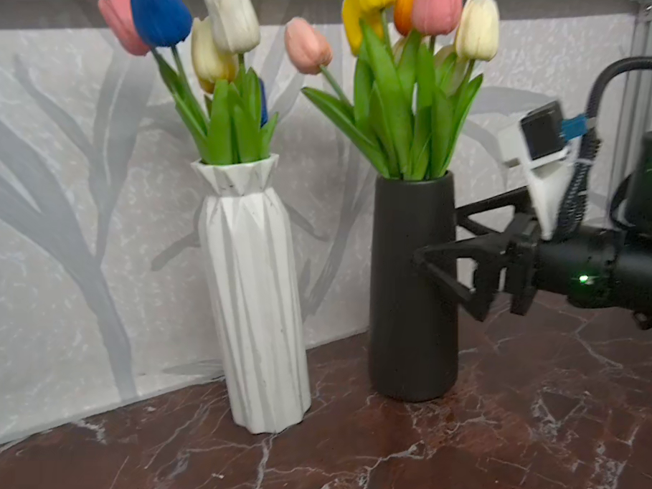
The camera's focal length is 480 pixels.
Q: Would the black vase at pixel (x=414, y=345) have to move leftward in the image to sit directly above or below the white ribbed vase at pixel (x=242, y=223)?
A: yes
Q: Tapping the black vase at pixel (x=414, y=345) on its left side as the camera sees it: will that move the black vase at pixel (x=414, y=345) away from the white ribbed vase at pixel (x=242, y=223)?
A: yes
